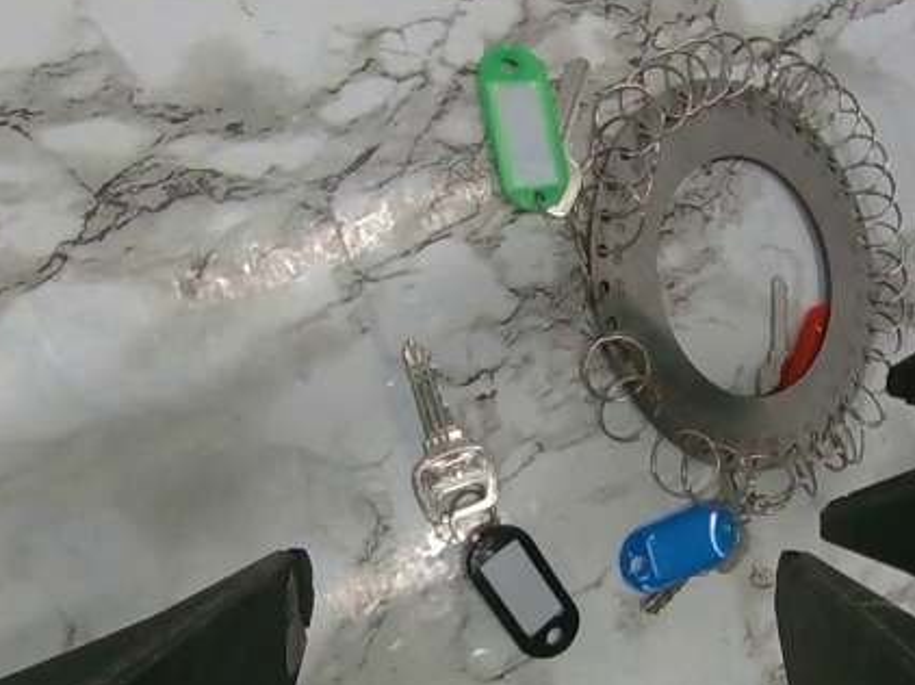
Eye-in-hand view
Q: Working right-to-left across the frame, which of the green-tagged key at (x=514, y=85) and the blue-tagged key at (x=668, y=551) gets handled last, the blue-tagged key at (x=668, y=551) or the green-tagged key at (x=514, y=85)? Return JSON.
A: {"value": "the green-tagged key"}
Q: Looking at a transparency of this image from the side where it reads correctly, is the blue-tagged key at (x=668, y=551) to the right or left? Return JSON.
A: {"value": "right"}
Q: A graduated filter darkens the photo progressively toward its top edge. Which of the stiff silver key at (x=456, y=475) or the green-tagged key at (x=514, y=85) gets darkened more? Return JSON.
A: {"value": "the green-tagged key"}
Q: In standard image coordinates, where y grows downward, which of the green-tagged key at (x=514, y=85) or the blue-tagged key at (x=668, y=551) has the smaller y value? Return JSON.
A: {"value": "the green-tagged key"}
